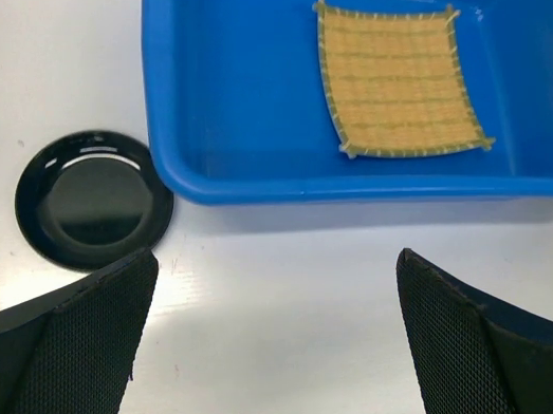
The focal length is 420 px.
> How far does the spot at pixel (164, 312) lie from the point of view of this shot?
approx. 43 centimetres
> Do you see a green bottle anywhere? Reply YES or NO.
NO
> Locate the bin and estimate the distance from the camera (centimetres). Don't guess: give "missing" if it isn't shown.
(374, 189), 35 centimetres
> How far apart are the spot at pixel (320, 93) and the spot at pixel (376, 86) in real space, point to point?
approx. 8 centimetres
